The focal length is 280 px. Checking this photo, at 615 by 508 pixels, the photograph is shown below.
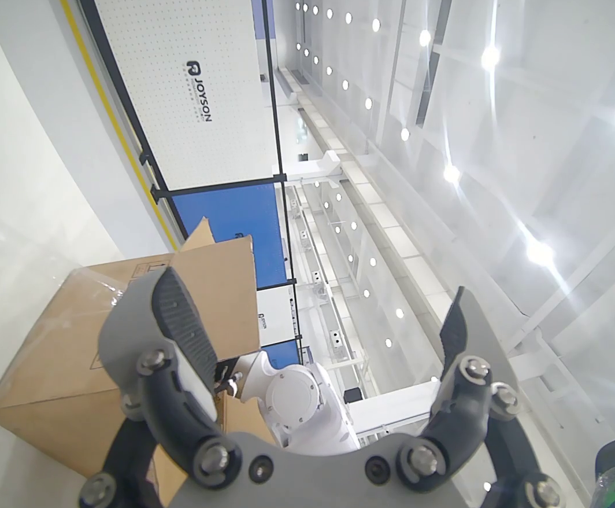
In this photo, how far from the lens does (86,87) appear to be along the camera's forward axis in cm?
170.0

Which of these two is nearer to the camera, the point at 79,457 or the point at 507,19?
the point at 79,457

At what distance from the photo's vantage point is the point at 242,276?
14.90 inches

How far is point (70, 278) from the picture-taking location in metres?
0.408

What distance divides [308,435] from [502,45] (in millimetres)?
4097

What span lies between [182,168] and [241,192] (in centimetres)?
53.8

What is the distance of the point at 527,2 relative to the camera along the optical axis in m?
2.476

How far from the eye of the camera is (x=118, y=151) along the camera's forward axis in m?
2.008

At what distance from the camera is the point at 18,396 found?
0.253 m

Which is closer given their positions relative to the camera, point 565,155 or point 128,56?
point 128,56

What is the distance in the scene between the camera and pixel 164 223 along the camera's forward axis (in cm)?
267.0

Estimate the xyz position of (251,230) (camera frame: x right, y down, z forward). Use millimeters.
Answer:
(-595, -250, 3029)

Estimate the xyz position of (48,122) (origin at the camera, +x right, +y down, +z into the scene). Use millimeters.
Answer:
(-1231, -622, 1318)

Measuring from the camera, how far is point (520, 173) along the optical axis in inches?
114.54

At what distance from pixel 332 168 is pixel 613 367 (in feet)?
18.713

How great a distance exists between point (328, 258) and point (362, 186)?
78.97 inches

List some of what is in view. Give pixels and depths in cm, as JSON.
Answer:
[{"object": "box", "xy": [81, 340], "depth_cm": 30.7}]

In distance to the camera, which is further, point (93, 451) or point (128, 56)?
point (128, 56)
